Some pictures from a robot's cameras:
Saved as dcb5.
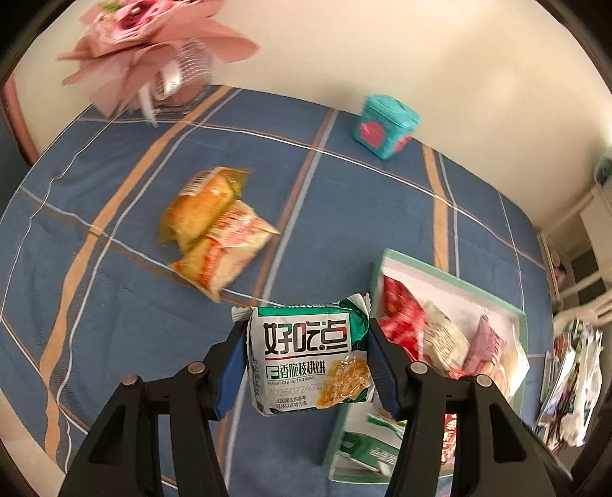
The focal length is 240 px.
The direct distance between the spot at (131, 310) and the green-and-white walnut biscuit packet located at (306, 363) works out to 190 mm.
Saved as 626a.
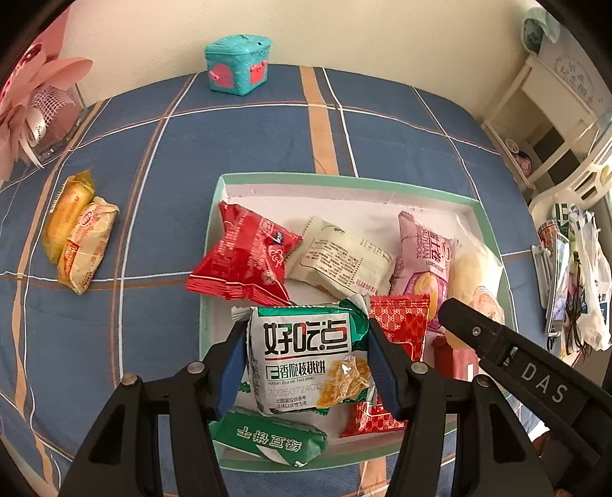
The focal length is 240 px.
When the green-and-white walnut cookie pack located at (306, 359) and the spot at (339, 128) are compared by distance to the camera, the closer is the green-and-white walnut cookie pack located at (306, 359).
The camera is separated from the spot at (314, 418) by 153 mm.
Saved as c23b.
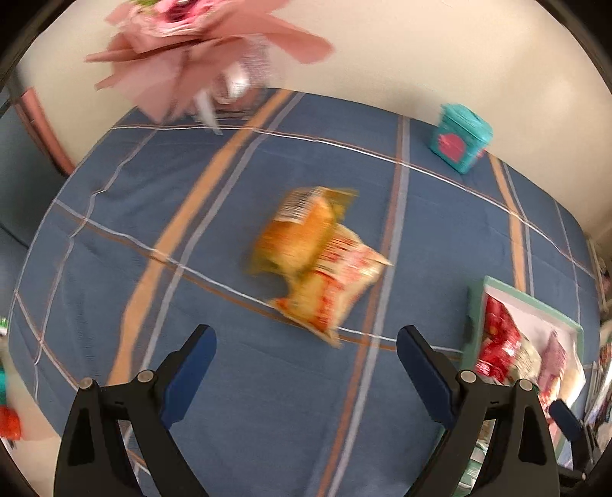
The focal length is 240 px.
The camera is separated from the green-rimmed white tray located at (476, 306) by 187 mm.
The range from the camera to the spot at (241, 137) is 295 mm.
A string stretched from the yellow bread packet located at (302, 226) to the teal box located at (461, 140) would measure 277 mm.
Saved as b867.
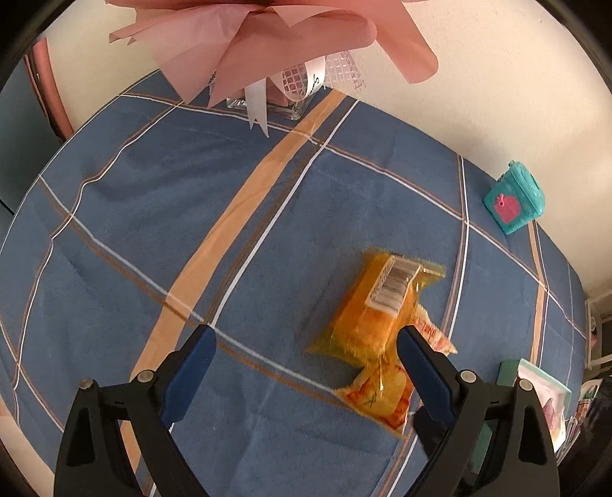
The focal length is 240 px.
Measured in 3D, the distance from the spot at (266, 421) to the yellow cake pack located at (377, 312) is 112 mm.
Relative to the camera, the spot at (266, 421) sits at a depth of 141 mm.
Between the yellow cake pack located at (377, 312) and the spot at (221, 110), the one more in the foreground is the yellow cake pack located at (377, 312).
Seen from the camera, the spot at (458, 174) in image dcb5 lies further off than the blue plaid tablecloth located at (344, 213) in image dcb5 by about 111 mm.
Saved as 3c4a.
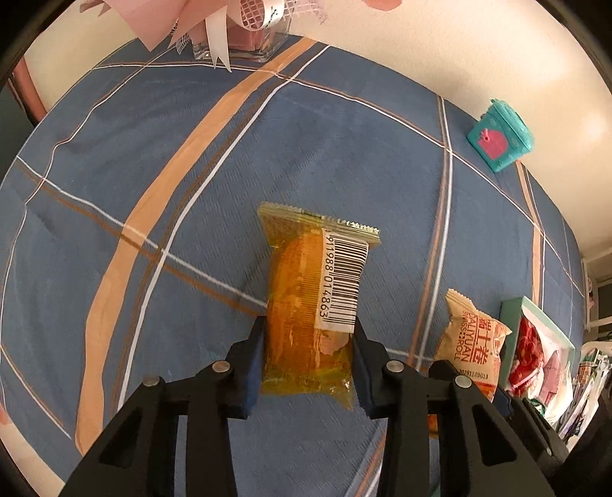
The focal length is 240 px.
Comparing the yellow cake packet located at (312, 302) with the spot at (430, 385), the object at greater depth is the yellow cake packet located at (312, 302).
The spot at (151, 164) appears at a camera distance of 151 mm.
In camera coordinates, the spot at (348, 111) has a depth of 200 mm.
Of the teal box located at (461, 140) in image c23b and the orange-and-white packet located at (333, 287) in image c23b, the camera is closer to the orange-and-white packet.
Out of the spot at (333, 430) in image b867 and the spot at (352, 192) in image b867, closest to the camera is the spot at (333, 430) in image b867.
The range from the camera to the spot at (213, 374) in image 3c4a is 73 mm.
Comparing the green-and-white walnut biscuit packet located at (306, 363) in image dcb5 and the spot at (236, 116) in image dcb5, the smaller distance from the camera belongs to the green-and-white walnut biscuit packet located at (306, 363) in image dcb5.
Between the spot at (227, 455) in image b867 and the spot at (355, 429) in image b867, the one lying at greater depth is the spot at (355, 429) in image b867.
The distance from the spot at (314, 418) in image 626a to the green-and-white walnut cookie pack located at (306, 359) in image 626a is 93 mm.
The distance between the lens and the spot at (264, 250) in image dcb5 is 237 mm.
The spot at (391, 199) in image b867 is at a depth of 231 mm.
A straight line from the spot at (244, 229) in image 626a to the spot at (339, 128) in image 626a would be 207 mm long.
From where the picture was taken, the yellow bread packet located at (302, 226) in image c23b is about 184 mm away.
